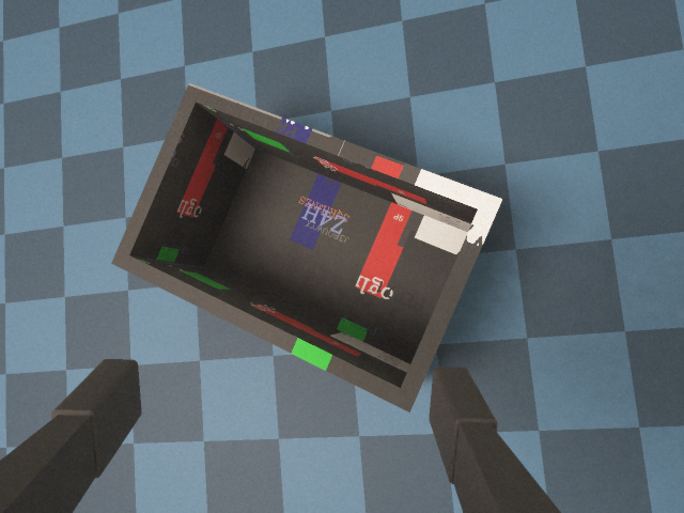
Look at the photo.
What's the depth of the point at (498, 371) in this frame? Measure in inches. Answer in JSON. Answer: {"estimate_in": 10.2}
Looking at this photo, what's the depth of the point at (262, 373)? Measure in inches. Answer in JSON. Answer: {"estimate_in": 11.3}
distance the point at (67, 295) and the bin near (307, 241)
Measure in inches. Answer in JSON. Answer: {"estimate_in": 6.5}
In terms of depth, which comes first from the camera: the point at (93, 161) or the point at (558, 473)? Answer in JSON. Answer: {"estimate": "point at (558, 473)"}
Could you figure out which of the point at (67, 295) and the point at (369, 441) is farther away? Answer in JSON. Answer: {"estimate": "point at (67, 295)"}
I need the actual distance from the point at (283, 373) to the point at (262, 373), not the on-screen one. Measure in inches. Answer in JSON. Answer: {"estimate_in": 0.5}
